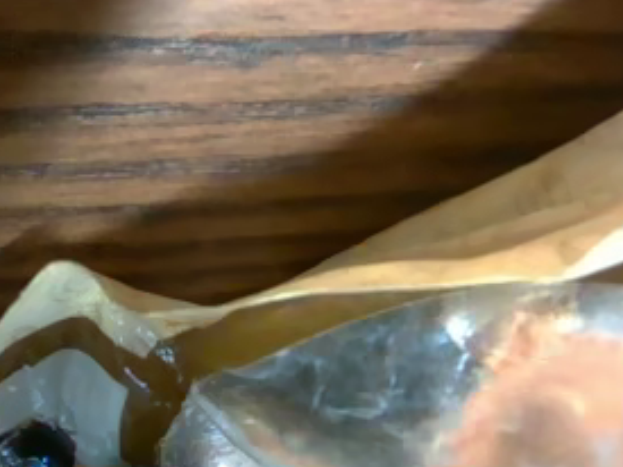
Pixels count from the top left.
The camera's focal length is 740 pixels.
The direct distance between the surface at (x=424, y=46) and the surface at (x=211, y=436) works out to 0.044 meters.
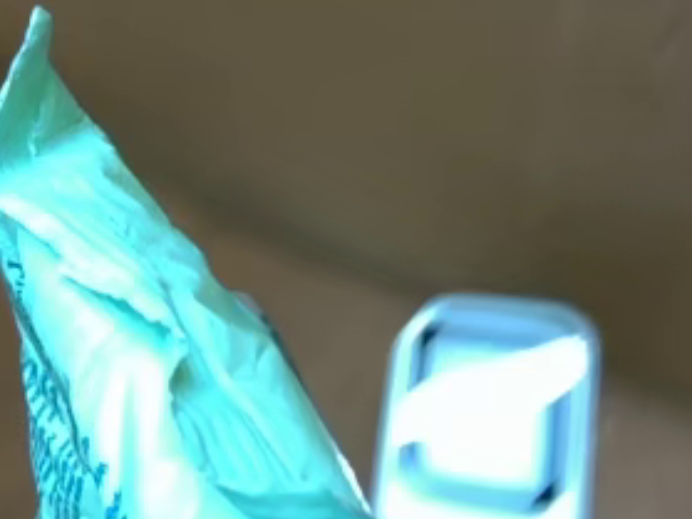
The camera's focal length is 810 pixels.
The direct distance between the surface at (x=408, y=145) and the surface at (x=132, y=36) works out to 0.183 meters.
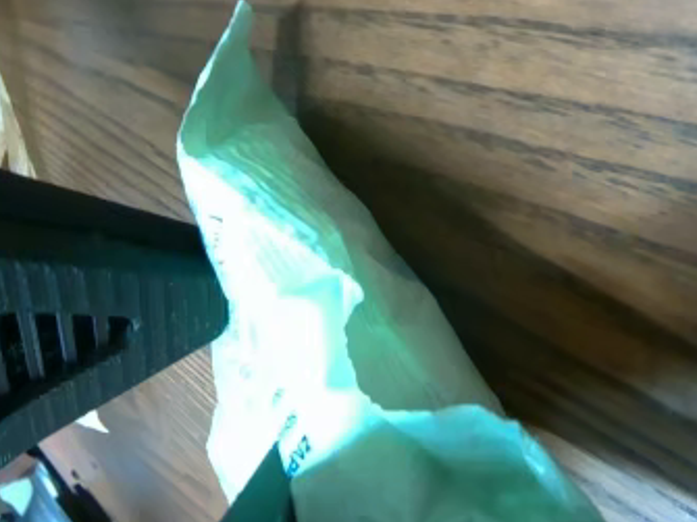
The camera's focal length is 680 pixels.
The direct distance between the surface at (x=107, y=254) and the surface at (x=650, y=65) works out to 0.077 meters.
